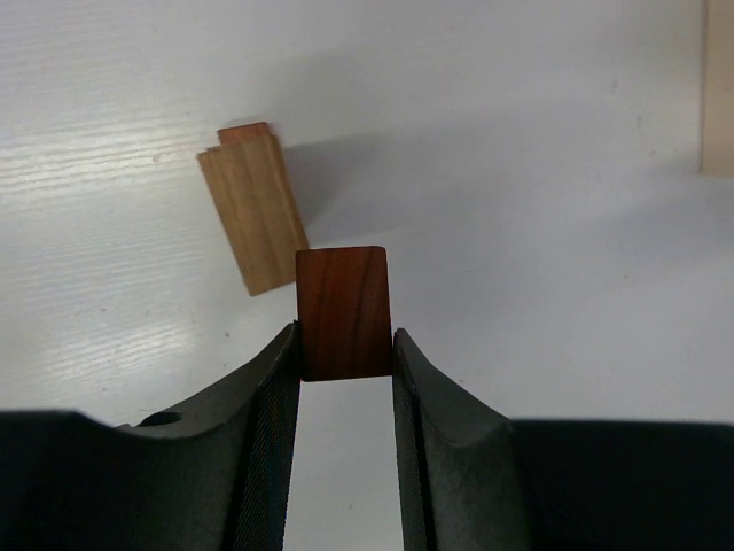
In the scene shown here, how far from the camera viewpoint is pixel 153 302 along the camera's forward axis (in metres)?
0.292

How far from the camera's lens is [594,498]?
3.0 centimetres

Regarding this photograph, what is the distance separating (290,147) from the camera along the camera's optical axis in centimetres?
28.7

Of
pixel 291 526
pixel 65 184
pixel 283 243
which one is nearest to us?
pixel 283 243

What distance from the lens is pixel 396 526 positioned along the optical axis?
1.254 feet

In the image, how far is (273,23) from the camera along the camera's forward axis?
267 mm

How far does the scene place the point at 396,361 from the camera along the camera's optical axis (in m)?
0.125

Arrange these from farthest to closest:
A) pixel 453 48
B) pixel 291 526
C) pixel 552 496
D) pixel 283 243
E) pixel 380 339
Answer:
1. pixel 291 526
2. pixel 453 48
3. pixel 283 243
4. pixel 380 339
5. pixel 552 496

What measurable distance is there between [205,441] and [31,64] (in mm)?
284

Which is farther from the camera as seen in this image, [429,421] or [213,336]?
[213,336]

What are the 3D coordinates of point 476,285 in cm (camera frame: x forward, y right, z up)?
(34.2, 8.5, -0.5)

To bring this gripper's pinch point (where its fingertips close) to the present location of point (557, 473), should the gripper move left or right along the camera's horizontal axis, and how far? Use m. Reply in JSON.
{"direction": "right", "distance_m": 0.019}

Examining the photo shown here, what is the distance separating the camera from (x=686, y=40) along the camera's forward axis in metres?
0.329

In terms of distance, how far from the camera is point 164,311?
29.5cm

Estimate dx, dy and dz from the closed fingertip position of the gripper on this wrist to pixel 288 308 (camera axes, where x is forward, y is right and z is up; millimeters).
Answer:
(164, -48, -3)

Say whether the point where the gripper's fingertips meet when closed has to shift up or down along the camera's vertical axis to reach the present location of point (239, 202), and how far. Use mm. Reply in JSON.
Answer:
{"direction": "up", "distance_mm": 47}

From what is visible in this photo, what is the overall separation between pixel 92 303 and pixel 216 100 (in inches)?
5.92

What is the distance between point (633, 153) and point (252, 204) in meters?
0.309

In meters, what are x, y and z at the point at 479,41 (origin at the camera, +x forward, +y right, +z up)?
(0.296, 0.076, 0.157)

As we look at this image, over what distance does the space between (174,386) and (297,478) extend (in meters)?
0.120

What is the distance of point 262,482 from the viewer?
3.60 inches

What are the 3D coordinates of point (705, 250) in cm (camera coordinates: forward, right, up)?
(38.2, 29.3, 2.4)

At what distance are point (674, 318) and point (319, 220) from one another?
1.072 ft

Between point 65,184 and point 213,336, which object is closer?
point 65,184

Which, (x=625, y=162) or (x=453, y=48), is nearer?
(x=453, y=48)

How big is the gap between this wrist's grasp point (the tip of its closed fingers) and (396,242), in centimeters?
17.7

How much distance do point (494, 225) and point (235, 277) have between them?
0.190 metres
